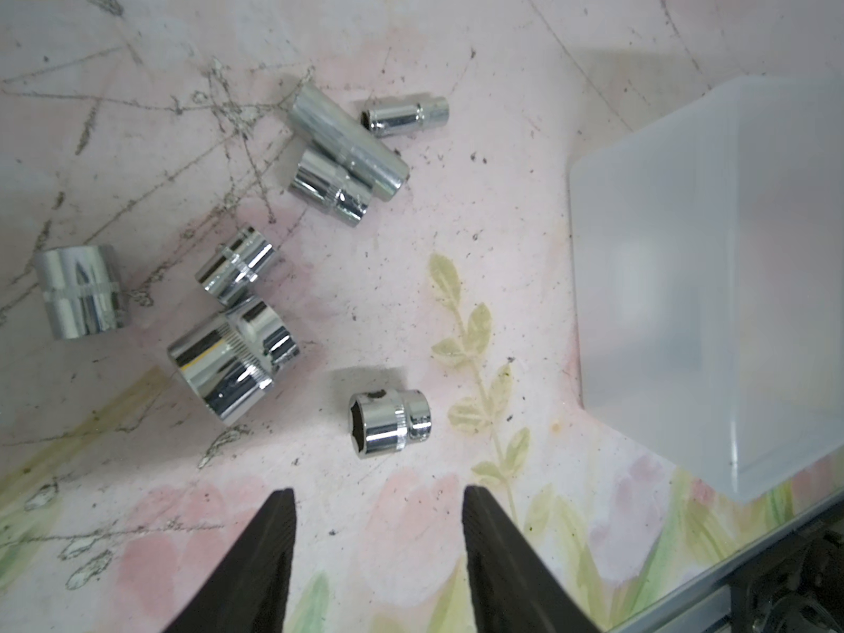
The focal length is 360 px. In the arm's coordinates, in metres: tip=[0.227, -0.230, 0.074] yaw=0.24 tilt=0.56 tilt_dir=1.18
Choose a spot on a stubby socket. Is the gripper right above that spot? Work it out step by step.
Stubby socket: pixel (390, 423)
Where the gripper would land: (329, 430)
Offset right in the image ≈ 0.018 m
Offset up in the image ≈ 0.009 m
Image right, in the arm's axes = (cos(yaw), sin(yaw)) = (cos(0.24), sin(0.24)) = (0.971, 0.238)
Image up, in the arm's axes = (-sin(yaw), cos(yaw)) = (-0.238, 0.971)
Move = offset right × image right + offset up × image up = 0.018 × (0.971, 0.238) + 0.009 × (-0.238, 0.971) = (0.015, 0.013) m
Goal = tip + move = (0.227, -0.230) + (0.015, 0.013) = (0.242, -0.217) m
Distance to move = √(0.015² + 0.013²) = 0.01985 m
Lined up (within 0.02 m)? 0.01985 < 0.02, so yes
